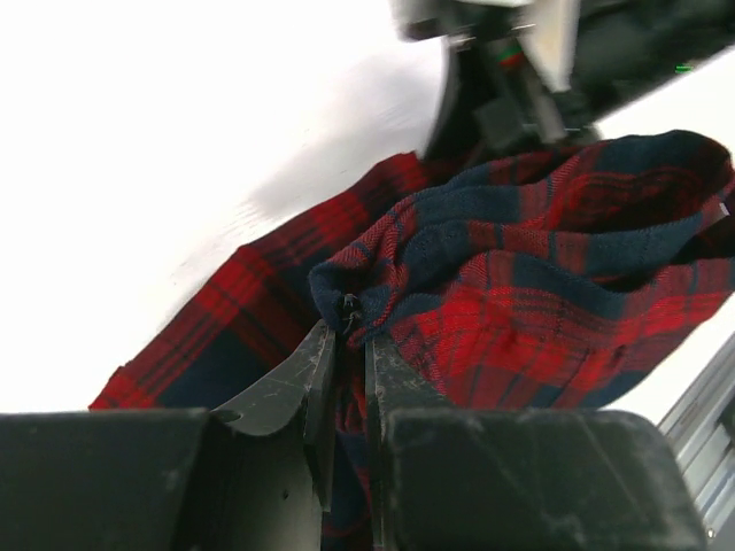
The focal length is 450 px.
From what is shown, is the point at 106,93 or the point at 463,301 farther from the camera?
the point at 106,93

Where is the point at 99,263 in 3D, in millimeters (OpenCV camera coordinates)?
(-131, -9, 215)

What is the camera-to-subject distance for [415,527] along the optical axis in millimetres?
32

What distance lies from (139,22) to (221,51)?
40mm

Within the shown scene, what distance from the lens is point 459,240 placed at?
6.07 inches

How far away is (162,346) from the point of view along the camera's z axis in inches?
8.54

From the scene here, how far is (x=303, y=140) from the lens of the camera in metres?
0.258

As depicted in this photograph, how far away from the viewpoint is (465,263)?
15.4cm

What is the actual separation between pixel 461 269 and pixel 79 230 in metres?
0.180

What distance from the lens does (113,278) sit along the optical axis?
0.217 meters

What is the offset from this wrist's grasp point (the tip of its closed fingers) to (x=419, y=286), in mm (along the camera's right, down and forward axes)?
(22, -15, 0)

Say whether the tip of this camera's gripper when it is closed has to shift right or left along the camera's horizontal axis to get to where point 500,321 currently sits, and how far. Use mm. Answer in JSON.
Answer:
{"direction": "right", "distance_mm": 53}

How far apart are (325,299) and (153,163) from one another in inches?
5.88

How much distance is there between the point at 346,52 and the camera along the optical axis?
270 millimetres

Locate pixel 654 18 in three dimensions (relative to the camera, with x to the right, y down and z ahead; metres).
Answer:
(0.104, -0.097, 0.164)

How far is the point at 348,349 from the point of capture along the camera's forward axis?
131 millimetres

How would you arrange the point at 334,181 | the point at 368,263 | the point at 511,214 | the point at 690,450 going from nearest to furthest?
the point at 368,263
the point at 511,214
the point at 334,181
the point at 690,450

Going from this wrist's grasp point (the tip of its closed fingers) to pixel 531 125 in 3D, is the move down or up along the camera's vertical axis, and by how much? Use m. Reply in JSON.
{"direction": "up", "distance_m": 0.075}

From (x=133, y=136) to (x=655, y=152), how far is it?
238mm

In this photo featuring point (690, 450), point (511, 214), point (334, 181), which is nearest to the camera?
point (511, 214)

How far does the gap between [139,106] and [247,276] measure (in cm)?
10.1

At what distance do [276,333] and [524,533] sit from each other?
20.4cm

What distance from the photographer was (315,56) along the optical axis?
0.860 feet

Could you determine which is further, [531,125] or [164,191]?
[164,191]

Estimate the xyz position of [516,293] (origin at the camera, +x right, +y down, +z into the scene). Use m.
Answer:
(0.052, 0.004, 0.159)

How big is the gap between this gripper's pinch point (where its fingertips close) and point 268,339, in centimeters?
8.7

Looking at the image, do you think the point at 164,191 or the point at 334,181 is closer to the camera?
the point at 164,191
